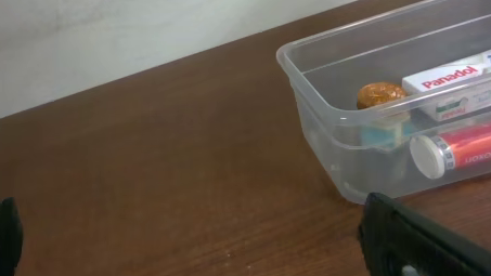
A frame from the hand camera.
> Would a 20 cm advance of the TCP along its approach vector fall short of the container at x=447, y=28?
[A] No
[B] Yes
B
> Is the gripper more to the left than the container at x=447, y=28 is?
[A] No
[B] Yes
B
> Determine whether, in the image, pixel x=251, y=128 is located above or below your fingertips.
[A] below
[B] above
B
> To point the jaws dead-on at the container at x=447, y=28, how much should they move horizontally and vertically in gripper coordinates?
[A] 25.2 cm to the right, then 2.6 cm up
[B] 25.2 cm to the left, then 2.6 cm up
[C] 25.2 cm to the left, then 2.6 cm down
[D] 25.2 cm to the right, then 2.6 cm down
D
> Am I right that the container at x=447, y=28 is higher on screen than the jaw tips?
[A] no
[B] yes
B
